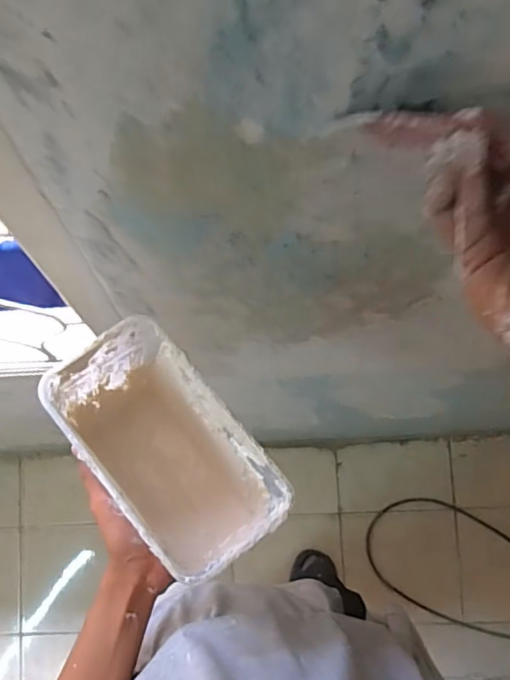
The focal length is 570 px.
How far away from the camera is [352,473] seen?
5.357ft

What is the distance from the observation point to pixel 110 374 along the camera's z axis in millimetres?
493

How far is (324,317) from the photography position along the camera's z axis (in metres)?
0.717

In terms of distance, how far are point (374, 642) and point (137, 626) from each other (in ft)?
0.692

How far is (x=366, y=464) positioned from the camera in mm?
1624

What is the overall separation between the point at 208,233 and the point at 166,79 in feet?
0.569

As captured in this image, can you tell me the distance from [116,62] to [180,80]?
36 mm

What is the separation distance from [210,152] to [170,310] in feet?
0.899

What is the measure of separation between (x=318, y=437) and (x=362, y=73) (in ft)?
4.128

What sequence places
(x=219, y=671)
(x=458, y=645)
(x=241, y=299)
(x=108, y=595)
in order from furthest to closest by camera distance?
(x=458, y=645) → (x=241, y=299) → (x=108, y=595) → (x=219, y=671)

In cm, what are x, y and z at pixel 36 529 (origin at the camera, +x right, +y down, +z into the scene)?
(-64.3, 55.5, 154.9)

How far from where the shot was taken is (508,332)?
349 millimetres

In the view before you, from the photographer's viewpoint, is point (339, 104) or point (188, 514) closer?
point (339, 104)

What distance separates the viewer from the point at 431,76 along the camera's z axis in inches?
14.66

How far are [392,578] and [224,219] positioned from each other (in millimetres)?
1286

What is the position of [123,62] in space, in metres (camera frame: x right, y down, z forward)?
(-0.073, -0.143, 0.338)

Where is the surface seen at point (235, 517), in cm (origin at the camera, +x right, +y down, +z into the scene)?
(-1.8, 16.6, 51.1)

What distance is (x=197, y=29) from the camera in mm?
324

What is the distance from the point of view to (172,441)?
0.540 metres

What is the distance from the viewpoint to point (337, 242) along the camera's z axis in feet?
1.804

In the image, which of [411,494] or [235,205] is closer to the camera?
[235,205]

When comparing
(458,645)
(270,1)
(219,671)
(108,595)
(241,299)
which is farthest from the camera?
(458,645)

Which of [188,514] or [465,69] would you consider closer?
[465,69]
